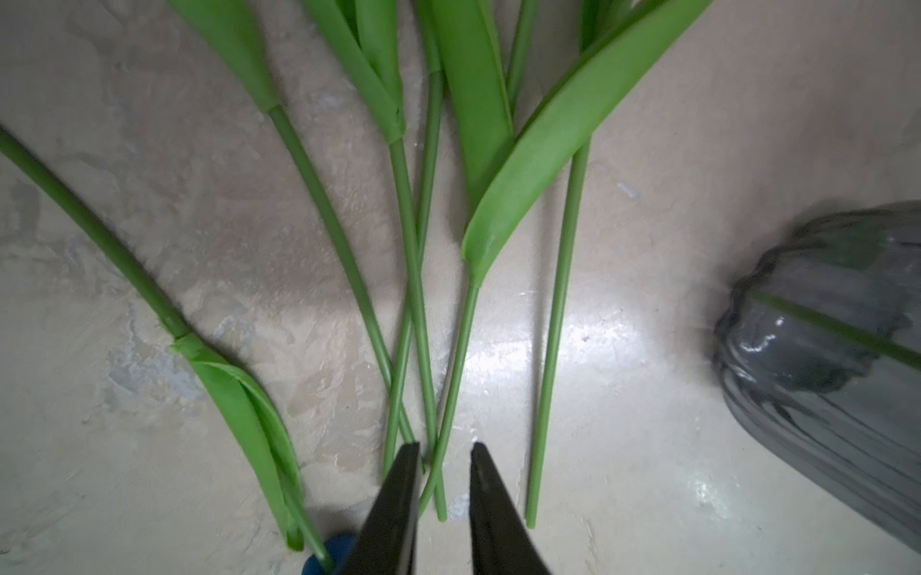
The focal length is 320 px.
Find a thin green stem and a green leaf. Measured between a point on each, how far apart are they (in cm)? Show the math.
Thin green stem: at (279, 118), depth ≈ 10.7 cm
Green leaf: at (625, 52), depth ≈ 8.7 cm
Gap across the image ≈ 10.4 cm
Depth gap = 10.7 − 8.7 = 2.0 cm
Total distance = √(gap across the image² + depth gap²) = √(10.4² + 2.0²) = 10.6 cm
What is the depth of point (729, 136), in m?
0.120
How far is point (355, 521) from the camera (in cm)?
16.9
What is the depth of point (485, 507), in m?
0.068
